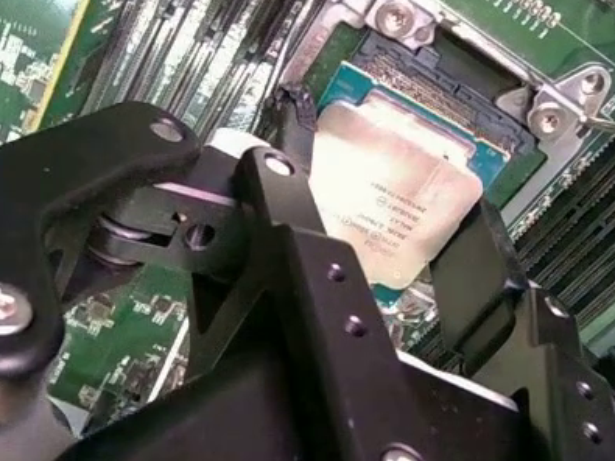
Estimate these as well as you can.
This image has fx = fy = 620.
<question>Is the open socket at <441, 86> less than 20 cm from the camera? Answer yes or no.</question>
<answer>yes</answer>
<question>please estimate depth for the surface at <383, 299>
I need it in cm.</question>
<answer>Estimated at 17.4 cm.</answer>
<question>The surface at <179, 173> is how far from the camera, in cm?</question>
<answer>Looks like 10.8 cm.</answer>
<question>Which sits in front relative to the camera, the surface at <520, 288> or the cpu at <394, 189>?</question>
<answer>Should be the surface at <520, 288>.</answer>
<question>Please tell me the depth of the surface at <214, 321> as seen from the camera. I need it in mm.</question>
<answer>About 109 mm.</answer>
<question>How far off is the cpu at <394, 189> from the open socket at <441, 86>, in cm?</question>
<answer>I'd say 2.8 cm.</answer>
